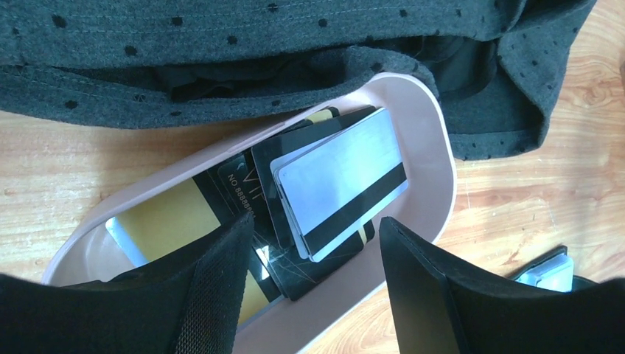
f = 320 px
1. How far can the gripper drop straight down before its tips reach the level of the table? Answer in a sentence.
I'd estimate 1.4 in.
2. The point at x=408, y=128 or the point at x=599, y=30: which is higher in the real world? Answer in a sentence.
It's the point at x=408, y=128.
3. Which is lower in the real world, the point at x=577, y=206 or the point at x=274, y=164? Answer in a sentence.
It's the point at x=577, y=206.
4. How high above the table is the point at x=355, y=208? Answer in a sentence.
Its height is 0.8 in.
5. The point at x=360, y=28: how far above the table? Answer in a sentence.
It's 1.3 in up.
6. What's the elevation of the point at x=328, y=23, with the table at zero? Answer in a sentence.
It's 1.2 in up.
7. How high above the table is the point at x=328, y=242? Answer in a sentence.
Its height is 0.9 in.
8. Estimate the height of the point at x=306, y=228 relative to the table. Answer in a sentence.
Its height is 1.0 in.
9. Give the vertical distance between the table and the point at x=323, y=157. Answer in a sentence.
Its height is 0.8 in.
